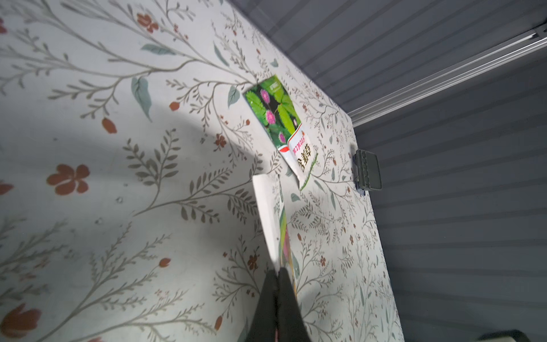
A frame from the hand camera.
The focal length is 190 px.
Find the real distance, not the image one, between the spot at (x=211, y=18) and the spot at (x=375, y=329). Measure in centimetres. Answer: I'd say 53.3 centimetres.
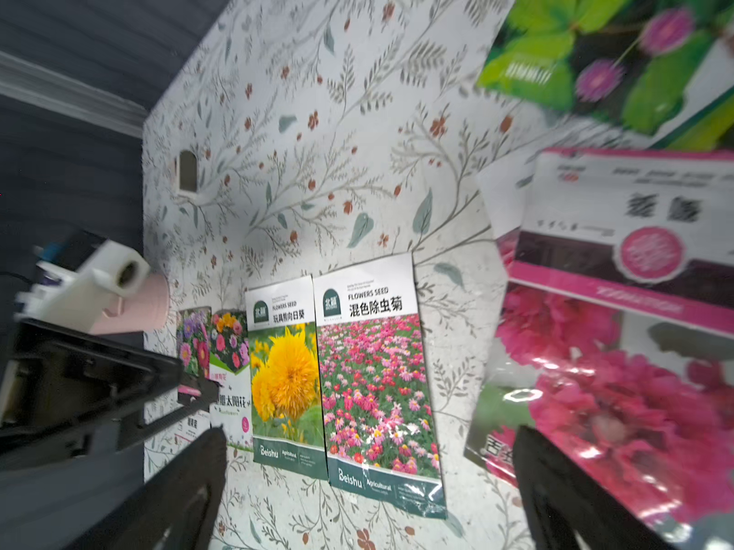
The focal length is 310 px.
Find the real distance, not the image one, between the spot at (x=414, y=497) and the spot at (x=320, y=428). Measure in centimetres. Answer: I'd say 10.1 centimetres.
